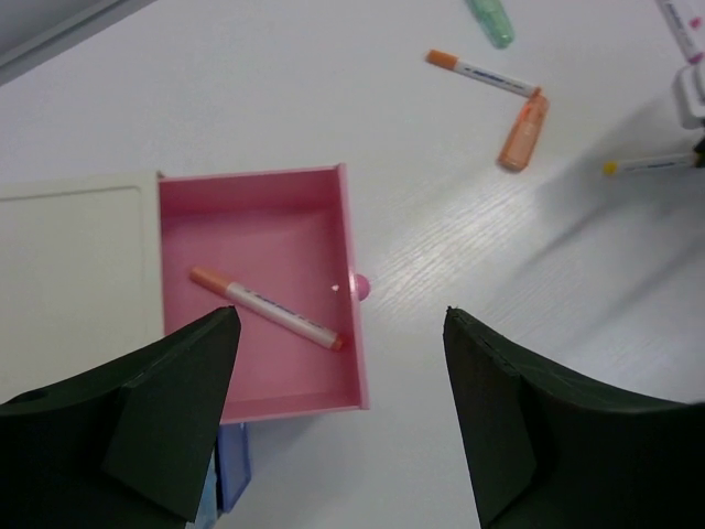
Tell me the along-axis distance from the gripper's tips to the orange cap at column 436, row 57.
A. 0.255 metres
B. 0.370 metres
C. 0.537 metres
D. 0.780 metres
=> B
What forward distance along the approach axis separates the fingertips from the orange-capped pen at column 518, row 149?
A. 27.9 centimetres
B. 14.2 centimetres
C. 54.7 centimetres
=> A
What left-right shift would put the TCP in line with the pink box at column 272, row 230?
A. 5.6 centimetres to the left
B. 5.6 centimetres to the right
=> A
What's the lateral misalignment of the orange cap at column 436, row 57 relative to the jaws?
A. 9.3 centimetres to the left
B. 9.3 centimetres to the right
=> B
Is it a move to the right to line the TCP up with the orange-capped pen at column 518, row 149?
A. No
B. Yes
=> B
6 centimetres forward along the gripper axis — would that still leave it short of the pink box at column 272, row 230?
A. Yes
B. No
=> A
